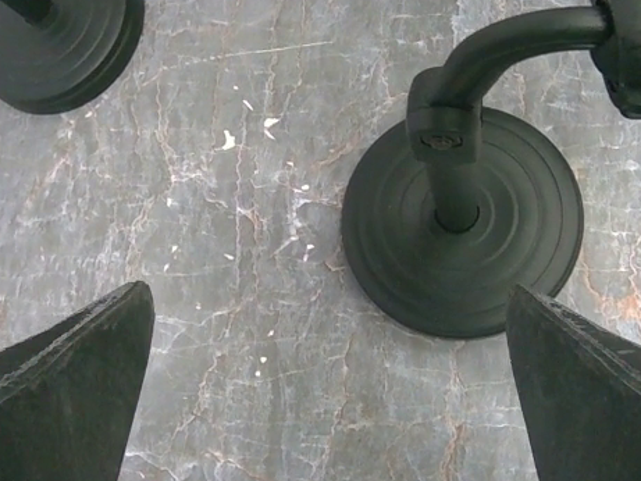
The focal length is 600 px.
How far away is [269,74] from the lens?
0.33m

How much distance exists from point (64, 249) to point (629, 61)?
0.31 m

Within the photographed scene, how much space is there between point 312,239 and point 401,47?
0.366ft

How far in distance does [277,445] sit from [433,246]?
0.399ft

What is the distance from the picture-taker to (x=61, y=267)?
340 millimetres

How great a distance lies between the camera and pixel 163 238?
32.8cm

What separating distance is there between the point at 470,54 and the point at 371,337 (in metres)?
0.19

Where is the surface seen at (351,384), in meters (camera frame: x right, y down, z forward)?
(0.015, 0.069, 0.290)

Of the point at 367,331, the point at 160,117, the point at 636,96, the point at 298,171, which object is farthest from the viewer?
the point at 160,117

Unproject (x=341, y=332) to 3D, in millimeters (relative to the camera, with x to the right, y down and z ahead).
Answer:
(10, 45, 295)

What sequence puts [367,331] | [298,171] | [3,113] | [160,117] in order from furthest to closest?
[3,113] → [160,117] → [298,171] → [367,331]

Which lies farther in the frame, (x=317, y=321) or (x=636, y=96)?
(x=317, y=321)

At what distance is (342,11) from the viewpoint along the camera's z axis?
0.33 meters

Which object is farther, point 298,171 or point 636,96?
point 298,171

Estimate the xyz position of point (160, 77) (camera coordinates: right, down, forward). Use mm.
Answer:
(-92, -94, 347)

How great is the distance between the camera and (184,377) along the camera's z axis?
31.1 cm

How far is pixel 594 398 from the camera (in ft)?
0.32

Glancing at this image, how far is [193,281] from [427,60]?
0.17 meters

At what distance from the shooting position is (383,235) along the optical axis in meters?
0.28

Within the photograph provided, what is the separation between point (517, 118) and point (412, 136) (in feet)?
0.50

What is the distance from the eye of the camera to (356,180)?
29.7 cm

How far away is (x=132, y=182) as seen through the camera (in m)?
0.34

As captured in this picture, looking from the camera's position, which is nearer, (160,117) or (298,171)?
(298,171)
